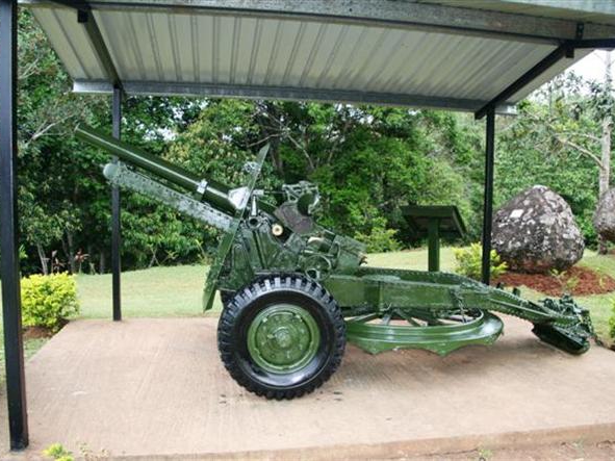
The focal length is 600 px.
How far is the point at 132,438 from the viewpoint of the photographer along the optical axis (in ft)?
11.9

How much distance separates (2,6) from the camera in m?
3.32

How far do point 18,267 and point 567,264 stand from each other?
8.87 meters

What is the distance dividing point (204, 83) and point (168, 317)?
276cm

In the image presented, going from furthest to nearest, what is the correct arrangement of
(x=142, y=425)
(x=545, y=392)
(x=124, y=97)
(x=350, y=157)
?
(x=350, y=157), (x=124, y=97), (x=545, y=392), (x=142, y=425)

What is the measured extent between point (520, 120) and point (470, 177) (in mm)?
4928

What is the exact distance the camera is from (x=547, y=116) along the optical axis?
55.2 ft

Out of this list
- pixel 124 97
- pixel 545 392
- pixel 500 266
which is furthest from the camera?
pixel 500 266

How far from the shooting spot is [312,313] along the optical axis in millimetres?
4379

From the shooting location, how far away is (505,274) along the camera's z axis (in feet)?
33.6

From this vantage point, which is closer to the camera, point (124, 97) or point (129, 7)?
point (129, 7)

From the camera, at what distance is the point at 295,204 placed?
470 cm

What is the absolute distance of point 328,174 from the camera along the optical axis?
17354 mm

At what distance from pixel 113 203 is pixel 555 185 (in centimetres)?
1822

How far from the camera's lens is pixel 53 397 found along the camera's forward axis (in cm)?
429

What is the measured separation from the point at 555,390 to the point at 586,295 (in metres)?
5.36

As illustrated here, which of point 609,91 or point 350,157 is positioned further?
point 350,157

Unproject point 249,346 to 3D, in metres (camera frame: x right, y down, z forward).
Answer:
(-0.42, 0.84, 4.34)

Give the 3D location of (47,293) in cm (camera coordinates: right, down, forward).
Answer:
(-284, 69, 655)

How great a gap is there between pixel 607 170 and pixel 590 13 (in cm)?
1193

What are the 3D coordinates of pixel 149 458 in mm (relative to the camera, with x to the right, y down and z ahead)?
(-895, 1290, 3394)

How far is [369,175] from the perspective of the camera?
1758cm

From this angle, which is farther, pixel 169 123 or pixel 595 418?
pixel 169 123
